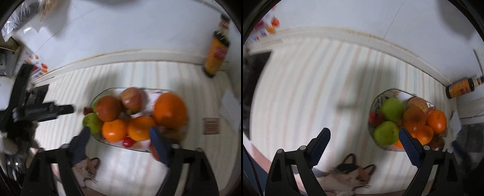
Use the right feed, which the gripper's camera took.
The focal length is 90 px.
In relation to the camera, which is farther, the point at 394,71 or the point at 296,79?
the point at 394,71

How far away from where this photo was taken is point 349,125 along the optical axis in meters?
0.22

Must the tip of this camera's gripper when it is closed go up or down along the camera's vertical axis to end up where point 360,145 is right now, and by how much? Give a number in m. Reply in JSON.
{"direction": "down", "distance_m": 0.073}

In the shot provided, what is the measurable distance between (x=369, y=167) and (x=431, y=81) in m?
0.40

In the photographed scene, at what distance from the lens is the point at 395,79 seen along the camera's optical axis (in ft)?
0.89

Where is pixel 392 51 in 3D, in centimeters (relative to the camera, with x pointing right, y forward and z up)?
(9.7, 26.9, 17.4)

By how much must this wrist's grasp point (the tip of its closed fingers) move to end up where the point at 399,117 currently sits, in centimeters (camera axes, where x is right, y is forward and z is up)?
(7.6, 5.5, 0.3)

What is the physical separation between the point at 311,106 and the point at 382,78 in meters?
0.21

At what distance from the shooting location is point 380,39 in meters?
0.24

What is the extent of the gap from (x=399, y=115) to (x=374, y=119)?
0.181ft

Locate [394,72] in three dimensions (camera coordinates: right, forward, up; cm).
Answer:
(9.8, 27.7, 9.7)

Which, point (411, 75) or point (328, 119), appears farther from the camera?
point (411, 75)

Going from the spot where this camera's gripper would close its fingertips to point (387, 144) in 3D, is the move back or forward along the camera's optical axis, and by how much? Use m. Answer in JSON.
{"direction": "forward", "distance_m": 0.037}

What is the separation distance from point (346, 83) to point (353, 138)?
0.14 metres

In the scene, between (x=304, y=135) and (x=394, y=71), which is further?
(x=394, y=71)

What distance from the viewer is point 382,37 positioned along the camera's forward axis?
23.5cm

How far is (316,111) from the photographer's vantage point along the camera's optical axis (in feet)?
0.68

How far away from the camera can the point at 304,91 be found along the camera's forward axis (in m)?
0.21

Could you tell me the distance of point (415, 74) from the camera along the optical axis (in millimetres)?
298

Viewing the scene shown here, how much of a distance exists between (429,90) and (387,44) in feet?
0.78

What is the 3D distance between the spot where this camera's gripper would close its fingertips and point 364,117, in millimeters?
101

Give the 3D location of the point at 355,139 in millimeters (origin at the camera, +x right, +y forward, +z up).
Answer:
(-23, 216, -92)

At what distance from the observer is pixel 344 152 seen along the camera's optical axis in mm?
204

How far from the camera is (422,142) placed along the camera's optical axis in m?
0.19

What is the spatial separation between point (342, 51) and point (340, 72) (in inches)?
3.09
